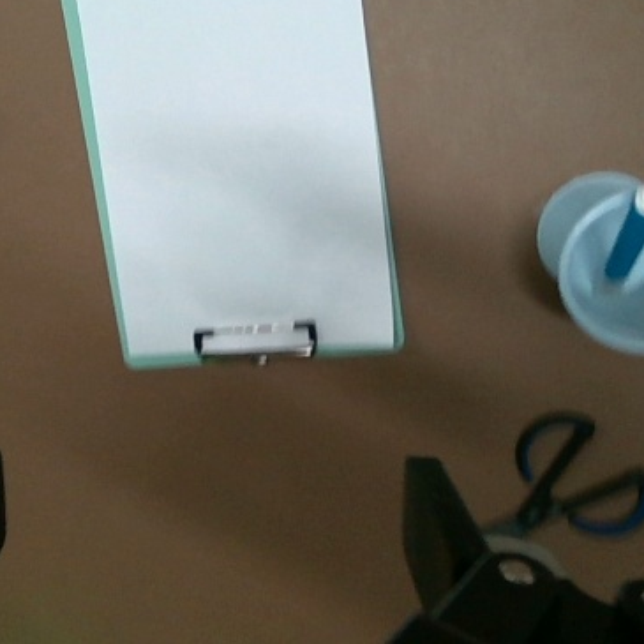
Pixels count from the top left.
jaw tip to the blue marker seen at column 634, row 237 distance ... 0.294m
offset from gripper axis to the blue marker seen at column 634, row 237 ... right 0.214m / up 0.029m
